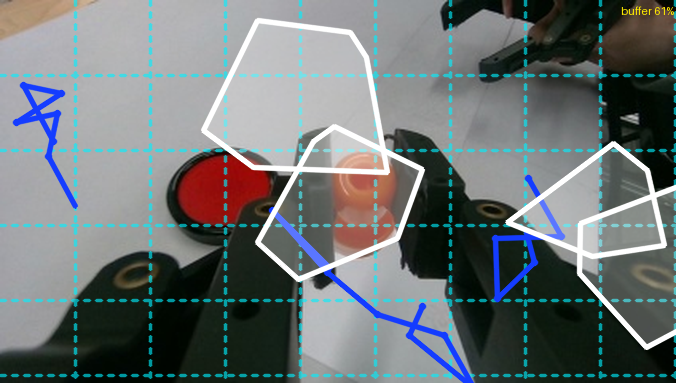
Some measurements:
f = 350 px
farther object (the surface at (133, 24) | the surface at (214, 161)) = the surface at (133, 24)
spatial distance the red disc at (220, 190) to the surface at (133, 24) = 232 mm
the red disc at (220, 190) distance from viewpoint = 214 mm
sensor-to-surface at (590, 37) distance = 237 mm
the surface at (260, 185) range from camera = 219 mm
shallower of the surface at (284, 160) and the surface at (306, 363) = the surface at (306, 363)
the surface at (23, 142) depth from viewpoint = 232 mm
